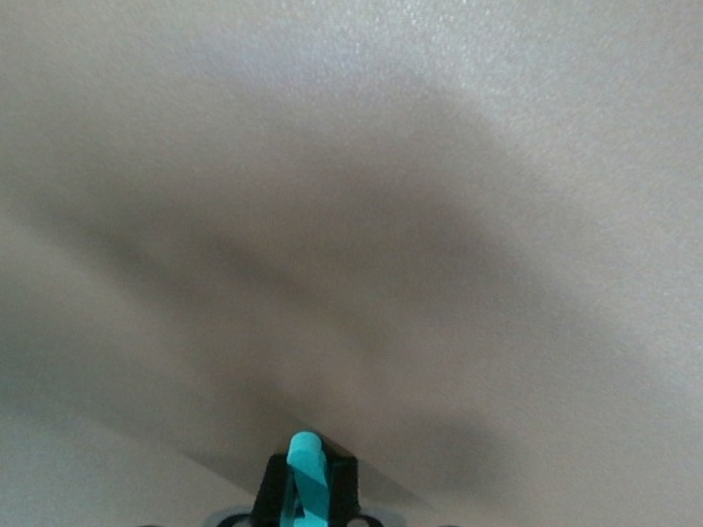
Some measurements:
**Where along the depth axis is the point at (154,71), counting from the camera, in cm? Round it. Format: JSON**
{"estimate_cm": 12}

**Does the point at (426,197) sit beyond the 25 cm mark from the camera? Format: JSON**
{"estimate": false}

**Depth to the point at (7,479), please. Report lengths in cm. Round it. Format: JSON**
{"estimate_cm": 16}

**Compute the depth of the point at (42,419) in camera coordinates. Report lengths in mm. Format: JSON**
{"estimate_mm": 151}

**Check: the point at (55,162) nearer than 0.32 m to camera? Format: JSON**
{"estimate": true}

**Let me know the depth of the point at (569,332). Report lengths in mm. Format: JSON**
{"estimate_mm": 141}

